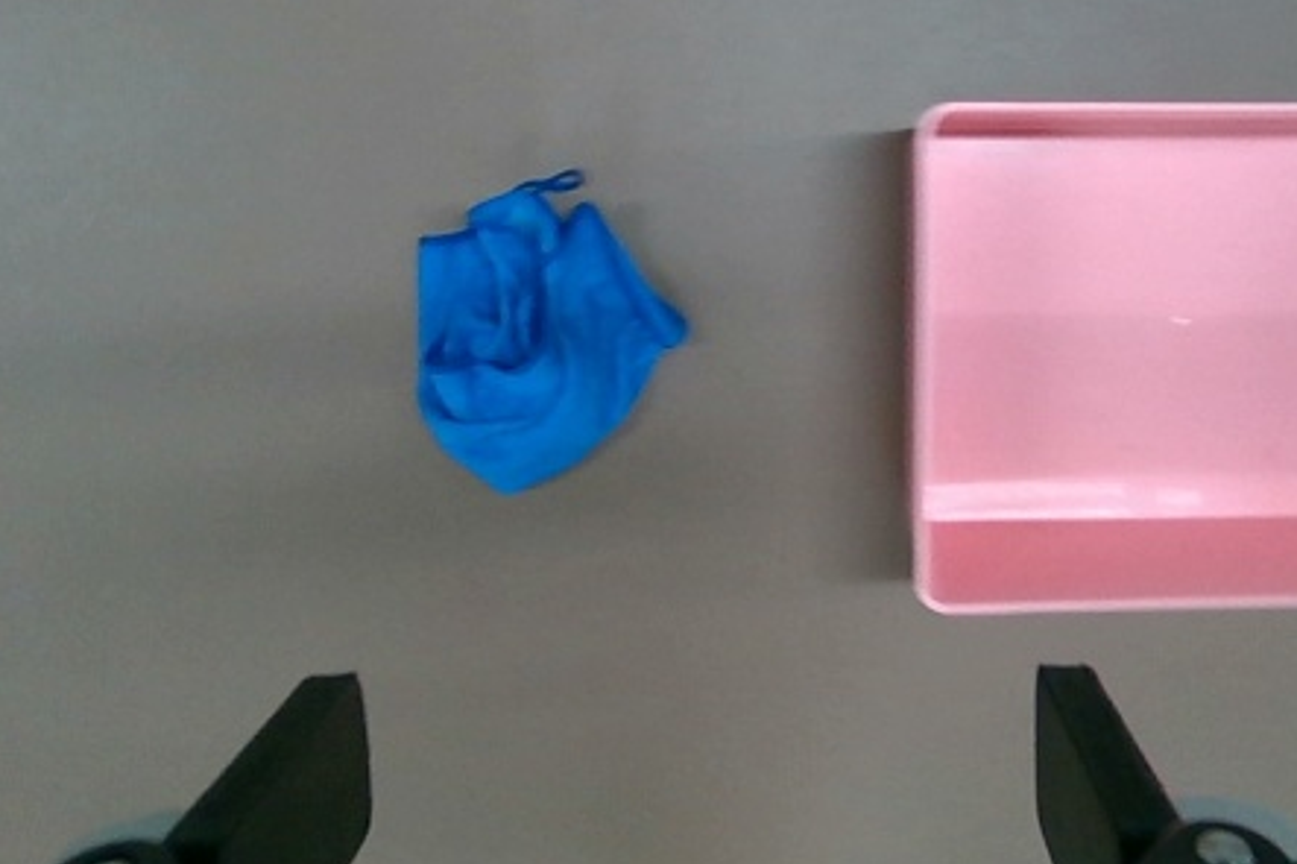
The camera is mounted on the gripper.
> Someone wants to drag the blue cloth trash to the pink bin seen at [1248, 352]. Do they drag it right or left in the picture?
right
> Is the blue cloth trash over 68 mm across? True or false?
true
